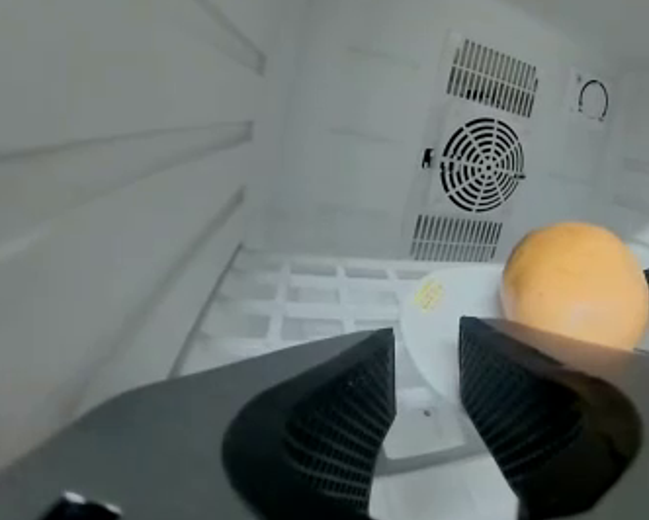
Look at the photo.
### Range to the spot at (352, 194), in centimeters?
Somewhere near 21.9 cm.

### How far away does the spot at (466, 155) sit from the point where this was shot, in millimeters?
It's about 194 mm away.

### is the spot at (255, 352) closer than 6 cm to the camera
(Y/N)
N

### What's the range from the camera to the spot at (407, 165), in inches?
The camera is 8.2 in from the spot at (407, 165).

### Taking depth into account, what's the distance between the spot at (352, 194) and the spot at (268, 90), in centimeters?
About 9.3 cm apart.

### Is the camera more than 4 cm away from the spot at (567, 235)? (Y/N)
Y

